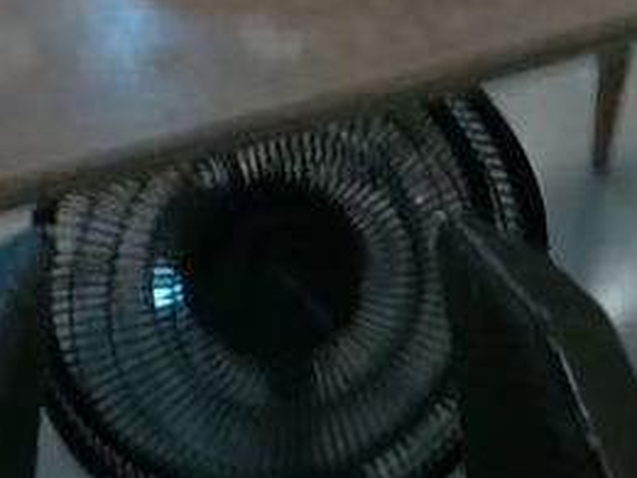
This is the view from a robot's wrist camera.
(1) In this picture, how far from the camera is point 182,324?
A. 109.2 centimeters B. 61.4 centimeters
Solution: B
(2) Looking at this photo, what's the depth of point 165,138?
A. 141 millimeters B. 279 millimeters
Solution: B
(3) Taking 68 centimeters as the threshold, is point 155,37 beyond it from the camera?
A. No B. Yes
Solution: A
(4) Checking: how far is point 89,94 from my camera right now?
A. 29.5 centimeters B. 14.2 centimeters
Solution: A
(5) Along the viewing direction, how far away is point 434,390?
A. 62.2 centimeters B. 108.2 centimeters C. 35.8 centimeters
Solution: A
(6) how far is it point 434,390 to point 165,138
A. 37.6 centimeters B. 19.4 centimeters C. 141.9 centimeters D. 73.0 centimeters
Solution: A
